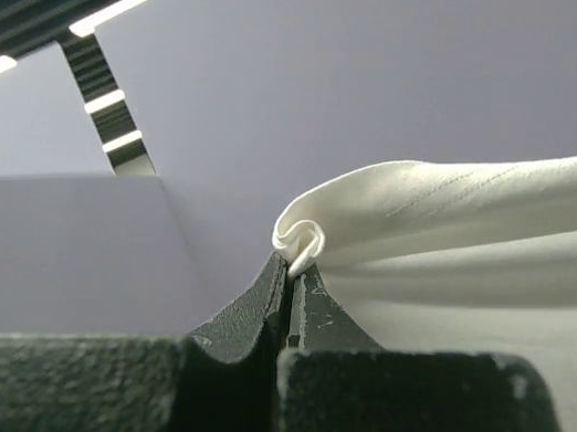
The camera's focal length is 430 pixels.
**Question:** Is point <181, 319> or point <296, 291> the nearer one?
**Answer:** point <296, 291>

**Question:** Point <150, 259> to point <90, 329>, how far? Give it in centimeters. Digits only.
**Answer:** 16.7

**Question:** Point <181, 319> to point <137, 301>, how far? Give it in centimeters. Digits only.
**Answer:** 9.2

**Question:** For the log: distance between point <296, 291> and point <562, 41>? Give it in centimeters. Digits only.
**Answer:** 67.6

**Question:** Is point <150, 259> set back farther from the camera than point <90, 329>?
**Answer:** yes

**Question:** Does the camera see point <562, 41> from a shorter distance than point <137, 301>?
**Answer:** yes

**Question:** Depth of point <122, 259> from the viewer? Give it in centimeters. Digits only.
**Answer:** 73.6

